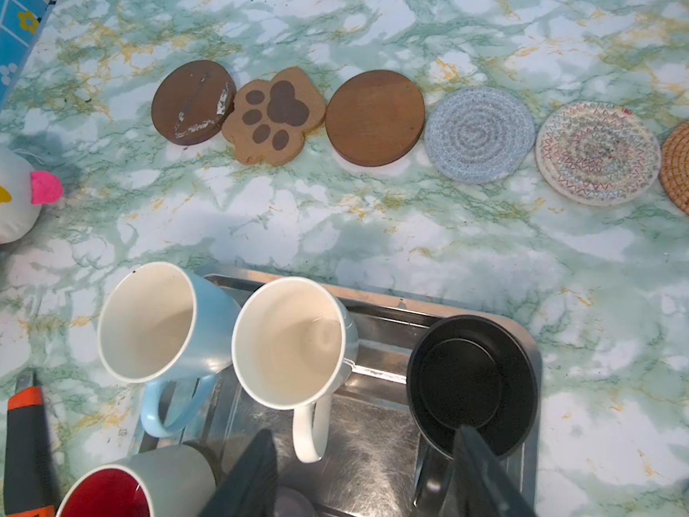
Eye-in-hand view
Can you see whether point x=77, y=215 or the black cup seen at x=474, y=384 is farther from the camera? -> point x=77, y=215
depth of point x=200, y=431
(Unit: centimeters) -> 36.0 cm
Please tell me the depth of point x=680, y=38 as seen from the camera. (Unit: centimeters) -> 36.7 cm
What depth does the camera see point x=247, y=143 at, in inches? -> 17.2 in
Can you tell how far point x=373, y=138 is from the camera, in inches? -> 15.6 in
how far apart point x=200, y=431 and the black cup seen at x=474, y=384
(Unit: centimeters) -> 25.2 cm
